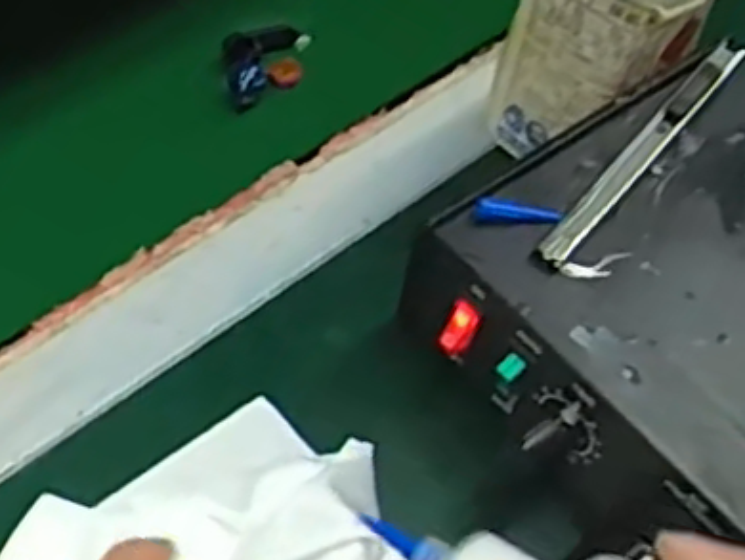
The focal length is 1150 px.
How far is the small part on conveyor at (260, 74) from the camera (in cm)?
47.8
